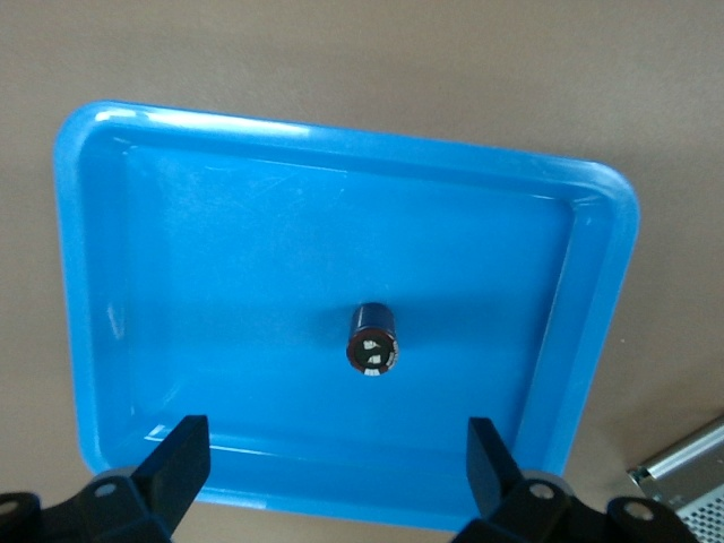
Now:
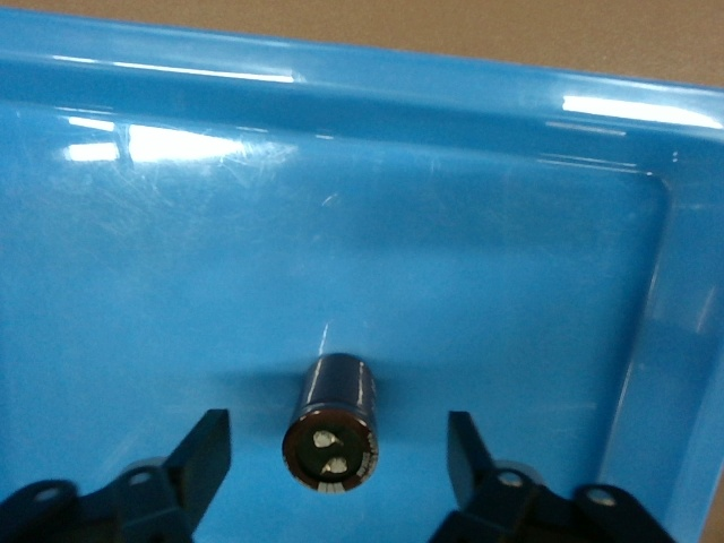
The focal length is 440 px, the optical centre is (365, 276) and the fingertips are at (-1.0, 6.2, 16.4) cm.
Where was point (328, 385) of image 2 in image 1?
[369, 317]
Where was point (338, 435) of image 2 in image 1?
[377, 342]
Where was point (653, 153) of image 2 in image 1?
[565, 192]
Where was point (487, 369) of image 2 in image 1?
[463, 307]
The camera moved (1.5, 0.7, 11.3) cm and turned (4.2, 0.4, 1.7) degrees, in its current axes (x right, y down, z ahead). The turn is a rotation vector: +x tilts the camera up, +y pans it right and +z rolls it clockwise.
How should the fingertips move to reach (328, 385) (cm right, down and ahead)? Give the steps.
In image 1: (369, 317)
Lens distortion: small
Corrected for the turn = (369, 317) rotated by (-4.2, -0.4, -1.7) degrees = (368, 350)
Shift in x = 368 - 328 = 40 px
Pixels from centre = 368 - 365 = 3 px
Depth = (focal length * move right - pixels from centre * move ahead) / shift = (440 * 1.5 - 3 * 11.3) / 40 = (660 - 33.9) / 40 = 626.1 / 40 = 15.7 cm
Right of the camera = (x - centre x) * depth / focal length = (328 - 365) * 15.7 / 440 = -1.3 cm
Down from the camera = (y - centre y) * depth / focal length = (385 - 276) * 15.7 / 440 = 3.9 cm
Offset = (right, down, depth) - fingertips = (-1.3, 3.9, 15.7) - (-1.0, 6.2, 16.4) = (-0.3, -2.3, -0.7) cm
Between the fingers? no
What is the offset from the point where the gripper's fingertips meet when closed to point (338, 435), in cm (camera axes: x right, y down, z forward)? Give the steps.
In image 1: (377, 342)
Lens distortion: small
Corrected for the turn = (377, 342) rotated by (-4.2, -0.4, -1.7) degrees = (377, 375)
Shift in y = 375 - 435 = -60 px
Pixels from centre = 375 - 276 = 99 px
Depth = (focal length * move down - pixels from centre * move ahead) / shift = (440 * 0.7 - 99 * 11.3) / (-60) = (308 - 1118.7) / (-60) = -810.7 / (-60) = 13.5 cm
Right of the camera = (x - centre x) * depth / focal length = (338 - 365) * 13.5 / 440 = -0.8 cm
Down from the camera = (y - centre y) * depth / focal length = (435 - 276) * 13.5 / 440 = 4.9 cm
Offset = (right, down, depth) - fingertips = (-0.8, 4.9, 13.5) - (-1.0, 6.2, 16.4) = (0.2, -1.3, -2.9) cm
Between the fingers? maybe
